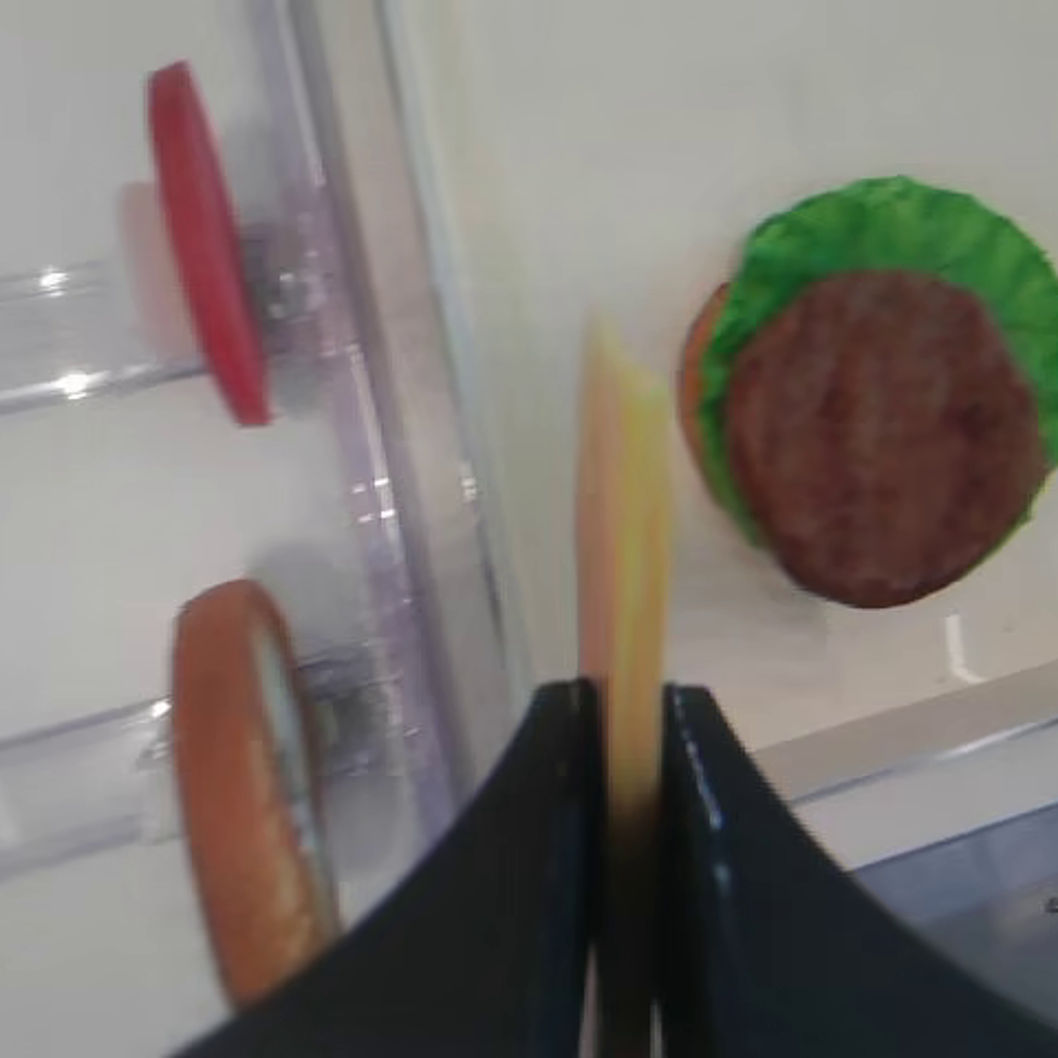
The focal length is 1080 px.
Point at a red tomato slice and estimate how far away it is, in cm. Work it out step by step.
Location: (208, 243)
Opposite edges: (161, 69), (250, 424)
Size in pixels = sqrt((250 - 161)^2 + (424 - 69)^2) = 366 px
Real size ≈ 7.8 cm
Distance from the camera = focal length * real size / size in pixels = 1080 * 7.8 / 366 = 23.0 cm
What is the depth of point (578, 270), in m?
0.316
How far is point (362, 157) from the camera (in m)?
0.302
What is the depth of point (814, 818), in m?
0.328
